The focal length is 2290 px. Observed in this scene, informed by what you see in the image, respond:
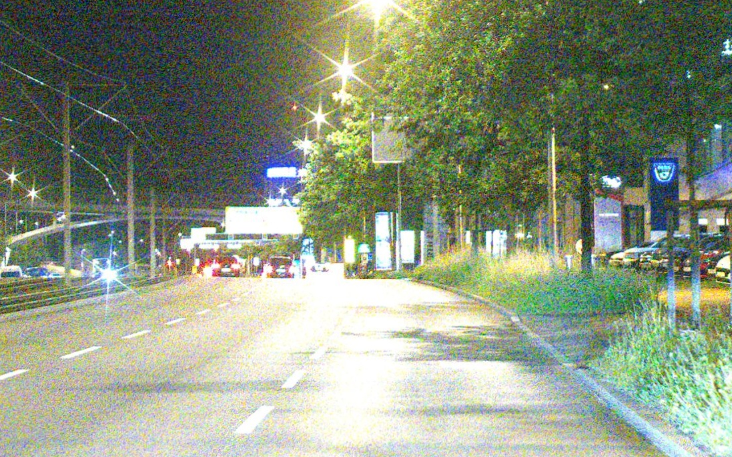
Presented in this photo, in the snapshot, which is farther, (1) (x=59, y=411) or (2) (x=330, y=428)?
(1) (x=59, y=411)

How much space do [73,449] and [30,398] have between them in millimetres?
4970

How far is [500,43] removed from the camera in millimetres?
46031

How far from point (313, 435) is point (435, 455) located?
1.78 meters

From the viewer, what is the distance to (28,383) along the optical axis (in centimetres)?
2363

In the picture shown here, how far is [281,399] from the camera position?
21.6 m

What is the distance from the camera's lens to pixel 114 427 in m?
18.0

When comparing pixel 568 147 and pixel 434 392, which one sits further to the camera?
pixel 568 147

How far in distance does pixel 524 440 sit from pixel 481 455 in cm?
128

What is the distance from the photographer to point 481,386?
2373 centimetres

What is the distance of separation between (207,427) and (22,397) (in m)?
3.88

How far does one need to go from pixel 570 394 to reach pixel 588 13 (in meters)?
21.5

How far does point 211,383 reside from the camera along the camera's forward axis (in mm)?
23796

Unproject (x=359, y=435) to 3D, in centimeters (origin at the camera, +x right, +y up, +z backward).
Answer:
(-5, -159, -1756)

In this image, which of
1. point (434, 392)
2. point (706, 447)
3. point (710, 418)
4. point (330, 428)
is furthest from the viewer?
point (434, 392)

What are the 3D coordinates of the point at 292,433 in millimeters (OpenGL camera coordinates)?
(-565, -1570, -17641)

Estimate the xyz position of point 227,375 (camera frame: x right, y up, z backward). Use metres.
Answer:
(-1.53, -1.60, -25.13)

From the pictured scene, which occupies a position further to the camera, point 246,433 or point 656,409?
point 656,409

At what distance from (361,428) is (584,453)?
2556 mm

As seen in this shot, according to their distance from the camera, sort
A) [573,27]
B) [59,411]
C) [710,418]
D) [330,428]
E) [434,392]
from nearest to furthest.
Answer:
[710,418], [330,428], [59,411], [434,392], [573,27]

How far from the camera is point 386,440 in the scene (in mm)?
17147

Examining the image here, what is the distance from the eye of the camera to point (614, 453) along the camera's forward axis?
1615 cm

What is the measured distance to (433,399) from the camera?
71.1ft
